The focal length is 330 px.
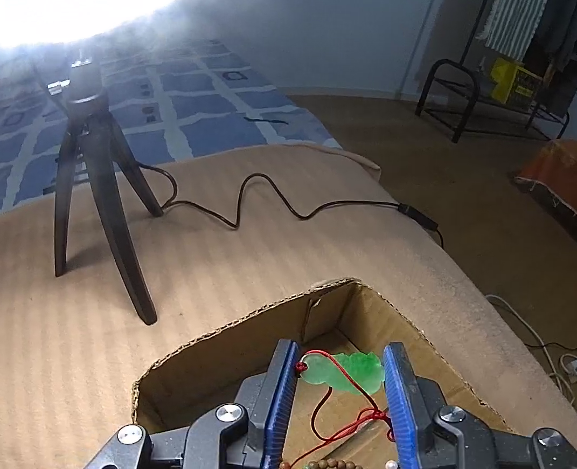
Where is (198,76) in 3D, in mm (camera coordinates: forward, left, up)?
(765, 241, 406)

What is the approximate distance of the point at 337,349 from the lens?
0.24 m

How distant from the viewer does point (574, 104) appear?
1.75 meters

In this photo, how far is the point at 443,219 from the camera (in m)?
0.98

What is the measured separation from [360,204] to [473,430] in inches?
13.89

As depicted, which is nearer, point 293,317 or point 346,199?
point 293,317

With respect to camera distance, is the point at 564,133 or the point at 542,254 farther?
the point at 564,133

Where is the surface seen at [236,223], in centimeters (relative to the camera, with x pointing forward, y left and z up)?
(34.0, 5.3, 1.1)

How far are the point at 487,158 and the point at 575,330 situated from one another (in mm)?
1020

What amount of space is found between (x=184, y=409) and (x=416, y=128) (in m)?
1.66

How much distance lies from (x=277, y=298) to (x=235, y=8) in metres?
1.38

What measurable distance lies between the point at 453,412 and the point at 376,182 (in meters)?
0.41

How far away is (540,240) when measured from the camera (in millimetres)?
984

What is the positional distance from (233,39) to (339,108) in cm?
62.7

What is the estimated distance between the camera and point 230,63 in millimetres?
882

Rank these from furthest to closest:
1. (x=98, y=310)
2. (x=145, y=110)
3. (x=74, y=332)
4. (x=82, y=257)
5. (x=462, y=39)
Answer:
(x=462, y=39)
(x=145, y=110)
(x=82, y=257)
(x=98, y=310)
(x=74, y=332)

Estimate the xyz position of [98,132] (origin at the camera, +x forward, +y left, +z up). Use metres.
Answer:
(0.196, 0.133, 0.072)

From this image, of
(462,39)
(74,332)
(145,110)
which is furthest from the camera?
(462,39)

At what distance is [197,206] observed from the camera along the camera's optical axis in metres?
0.35

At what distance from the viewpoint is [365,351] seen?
233 mm

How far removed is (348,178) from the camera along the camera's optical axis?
0.44 metres

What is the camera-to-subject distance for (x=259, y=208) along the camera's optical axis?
0.37 metres

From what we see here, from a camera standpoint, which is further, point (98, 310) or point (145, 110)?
point (145, 110)
